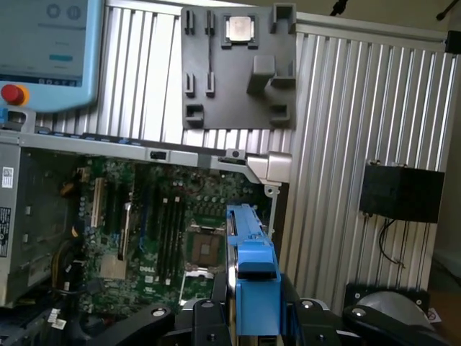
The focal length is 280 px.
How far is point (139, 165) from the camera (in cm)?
45.3
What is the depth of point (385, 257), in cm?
53.8
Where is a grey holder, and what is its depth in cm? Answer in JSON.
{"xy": [239, 50], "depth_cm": 51.0}
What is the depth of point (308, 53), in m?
0.520
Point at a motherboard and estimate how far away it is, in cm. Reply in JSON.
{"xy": [153, 218], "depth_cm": 50.6}
